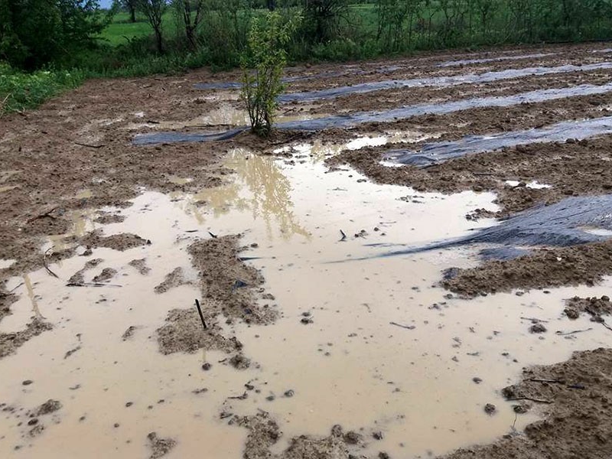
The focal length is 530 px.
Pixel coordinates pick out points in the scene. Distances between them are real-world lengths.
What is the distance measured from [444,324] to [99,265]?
308 centimetres

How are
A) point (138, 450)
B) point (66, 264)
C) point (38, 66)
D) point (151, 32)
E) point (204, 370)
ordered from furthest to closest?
1. point (151, 32)
2. point (38, 66)
3. point (66, 264)
4. point (204, 370)
5. point (138, 450)

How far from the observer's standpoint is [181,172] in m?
7.13

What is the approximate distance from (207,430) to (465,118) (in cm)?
736

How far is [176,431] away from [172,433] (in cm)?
2

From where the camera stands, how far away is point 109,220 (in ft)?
18.7

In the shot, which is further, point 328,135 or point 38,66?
point 38,66

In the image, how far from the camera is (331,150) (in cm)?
789

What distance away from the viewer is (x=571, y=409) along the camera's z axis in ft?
9.83

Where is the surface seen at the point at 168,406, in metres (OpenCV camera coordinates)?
(-0.83, 1.07, 3.19)

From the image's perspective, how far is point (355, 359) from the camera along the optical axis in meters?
3.50

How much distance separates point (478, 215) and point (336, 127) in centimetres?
400

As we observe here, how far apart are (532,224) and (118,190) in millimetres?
4708

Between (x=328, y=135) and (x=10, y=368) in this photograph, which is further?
(x=328, y=135)

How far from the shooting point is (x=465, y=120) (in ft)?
29.0

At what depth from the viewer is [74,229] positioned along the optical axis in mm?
5548

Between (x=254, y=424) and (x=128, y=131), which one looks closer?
(x=254, y=424)

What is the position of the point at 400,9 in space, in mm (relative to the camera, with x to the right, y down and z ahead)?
(3209, -7478, 18090)

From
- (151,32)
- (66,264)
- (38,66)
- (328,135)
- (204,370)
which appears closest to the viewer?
(204,370)

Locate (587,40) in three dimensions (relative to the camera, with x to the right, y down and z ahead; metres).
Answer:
(9.65, -6.49, 18.34)

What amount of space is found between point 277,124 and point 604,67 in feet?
28.5

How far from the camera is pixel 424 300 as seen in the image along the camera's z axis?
4.11 m

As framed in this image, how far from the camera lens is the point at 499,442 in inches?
112
